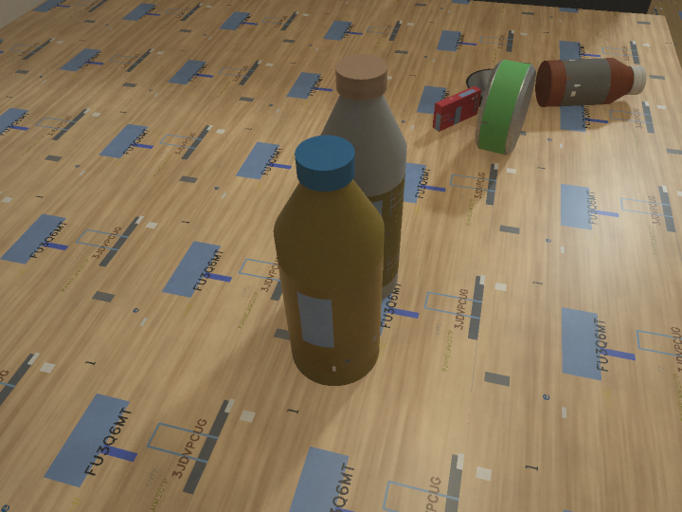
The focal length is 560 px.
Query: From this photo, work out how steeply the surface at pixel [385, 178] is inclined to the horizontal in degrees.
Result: 90 deg
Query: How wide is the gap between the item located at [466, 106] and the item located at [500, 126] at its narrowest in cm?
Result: 2 centimetres
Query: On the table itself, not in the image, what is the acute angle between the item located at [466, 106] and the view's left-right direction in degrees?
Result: 35 deg
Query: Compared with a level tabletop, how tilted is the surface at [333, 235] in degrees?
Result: 61 deg
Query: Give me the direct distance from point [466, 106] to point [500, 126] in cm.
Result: 9 centimetres
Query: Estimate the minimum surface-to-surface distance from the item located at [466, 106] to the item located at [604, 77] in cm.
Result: 7 centimetres
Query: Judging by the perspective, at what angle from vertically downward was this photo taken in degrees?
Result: 44 deg
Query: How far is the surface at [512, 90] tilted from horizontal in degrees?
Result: 37 deg
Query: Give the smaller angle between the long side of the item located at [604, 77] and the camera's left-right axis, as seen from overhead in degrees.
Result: 2 deg
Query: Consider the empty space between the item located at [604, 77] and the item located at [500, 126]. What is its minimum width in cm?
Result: 4 centimetres
